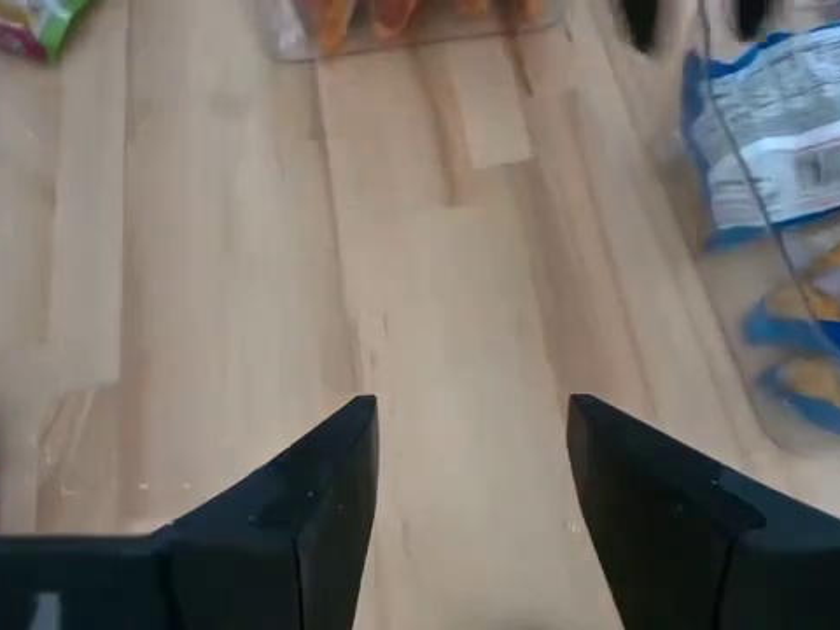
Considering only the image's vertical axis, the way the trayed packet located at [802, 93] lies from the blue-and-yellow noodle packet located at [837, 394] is up.
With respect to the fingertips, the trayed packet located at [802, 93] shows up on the right side of the frame.
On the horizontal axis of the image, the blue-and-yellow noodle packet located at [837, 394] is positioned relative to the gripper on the right.
